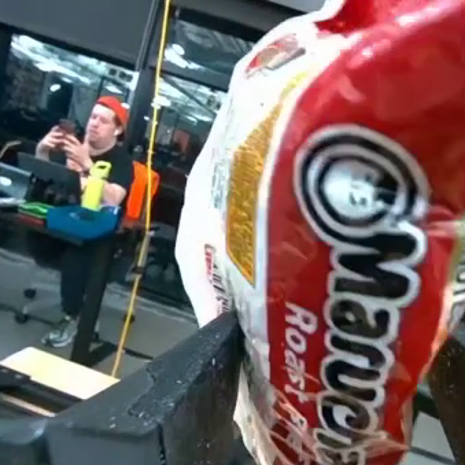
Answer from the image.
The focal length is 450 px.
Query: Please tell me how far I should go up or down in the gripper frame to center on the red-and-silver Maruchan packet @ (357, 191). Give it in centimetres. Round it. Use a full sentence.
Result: In tool coordinates, the vertical delta from the gripper's pointing axis to the red-and-silver Maruchan packet @ (357, 191) is 4 cm up.
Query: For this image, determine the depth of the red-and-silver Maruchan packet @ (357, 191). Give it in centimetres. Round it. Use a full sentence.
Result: From the lens, the red-and-silver Maruchan packet @ (357, 191) is about 6 cm away.
